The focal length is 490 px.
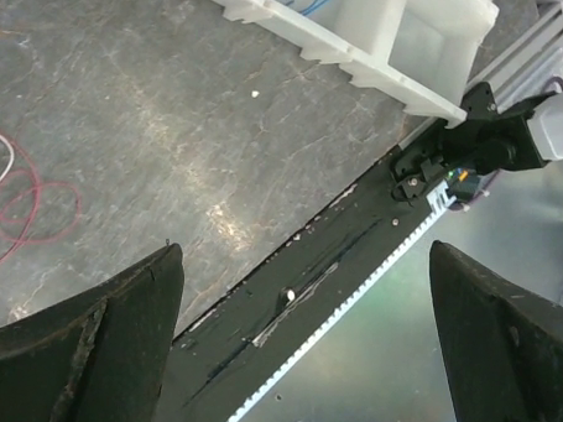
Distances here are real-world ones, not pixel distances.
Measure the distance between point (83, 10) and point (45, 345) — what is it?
0.370 meters

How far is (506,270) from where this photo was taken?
0.750 m

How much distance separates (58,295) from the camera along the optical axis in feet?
1.366

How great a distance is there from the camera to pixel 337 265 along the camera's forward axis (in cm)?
56.4

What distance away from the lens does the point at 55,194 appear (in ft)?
1.307

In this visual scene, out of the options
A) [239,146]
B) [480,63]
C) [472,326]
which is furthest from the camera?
[480,63]

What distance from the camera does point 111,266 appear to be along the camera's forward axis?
43.4 cm

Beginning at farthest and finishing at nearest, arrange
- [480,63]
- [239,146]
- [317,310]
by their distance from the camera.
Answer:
[480,63], [317,310], [239,146]

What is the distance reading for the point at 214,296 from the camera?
1.615 feet

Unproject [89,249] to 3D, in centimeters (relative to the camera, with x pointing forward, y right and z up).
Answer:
(42.1, -16.1, -3.2)

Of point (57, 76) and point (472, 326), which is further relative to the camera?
point (57, 76)

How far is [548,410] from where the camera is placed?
7.4 cm

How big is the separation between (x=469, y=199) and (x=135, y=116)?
454 millimetres

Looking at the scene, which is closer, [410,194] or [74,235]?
[74,235]

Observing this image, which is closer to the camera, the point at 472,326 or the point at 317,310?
the point at 472,326

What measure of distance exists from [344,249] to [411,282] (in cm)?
13.2

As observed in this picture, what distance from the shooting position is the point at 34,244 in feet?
1.307

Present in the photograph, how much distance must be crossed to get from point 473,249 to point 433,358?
0.167m

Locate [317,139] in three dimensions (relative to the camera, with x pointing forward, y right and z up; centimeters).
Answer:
(51.7, 3.9, 7.7)

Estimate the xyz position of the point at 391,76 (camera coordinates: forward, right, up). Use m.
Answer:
(0.452, 0.105, 0.129)

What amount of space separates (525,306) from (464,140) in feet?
1.661

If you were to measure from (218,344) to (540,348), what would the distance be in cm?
45.6

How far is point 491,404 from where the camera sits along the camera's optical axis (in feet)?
0.319
